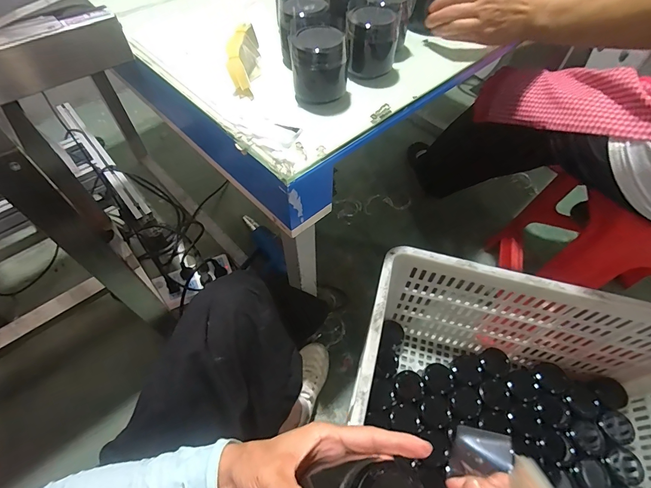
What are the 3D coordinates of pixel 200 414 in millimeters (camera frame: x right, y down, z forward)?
(-152, 209, 419)

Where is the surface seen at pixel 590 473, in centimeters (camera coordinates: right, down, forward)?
(52.1, 45.1, 67.4)

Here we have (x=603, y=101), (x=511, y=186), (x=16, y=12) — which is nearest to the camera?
(x=16, y=12)

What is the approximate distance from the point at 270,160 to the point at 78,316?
2.680 ft

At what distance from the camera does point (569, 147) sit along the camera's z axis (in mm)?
582

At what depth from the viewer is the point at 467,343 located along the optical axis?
827 millimetres

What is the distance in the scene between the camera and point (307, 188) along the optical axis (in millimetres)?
408

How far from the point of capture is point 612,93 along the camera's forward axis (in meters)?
0.517

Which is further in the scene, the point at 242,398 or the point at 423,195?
the point at 423,195

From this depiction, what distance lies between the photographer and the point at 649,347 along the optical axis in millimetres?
632

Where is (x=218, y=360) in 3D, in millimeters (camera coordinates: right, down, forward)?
(-137, 149, 437)

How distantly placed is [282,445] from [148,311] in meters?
0.647

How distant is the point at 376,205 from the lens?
43.52 inches

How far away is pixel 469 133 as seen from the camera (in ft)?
2.907

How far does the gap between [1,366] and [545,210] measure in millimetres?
1383

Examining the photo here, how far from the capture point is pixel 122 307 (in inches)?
35.62

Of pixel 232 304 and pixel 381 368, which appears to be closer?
pixel 232 304

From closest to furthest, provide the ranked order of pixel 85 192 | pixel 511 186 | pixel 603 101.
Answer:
pixel 603 101
pixel 85 192
pixel 511 186

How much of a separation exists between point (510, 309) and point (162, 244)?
35.46 inches

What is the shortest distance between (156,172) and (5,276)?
1.617 ft

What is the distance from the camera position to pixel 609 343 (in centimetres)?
66.1

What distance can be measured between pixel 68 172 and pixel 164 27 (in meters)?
0.544
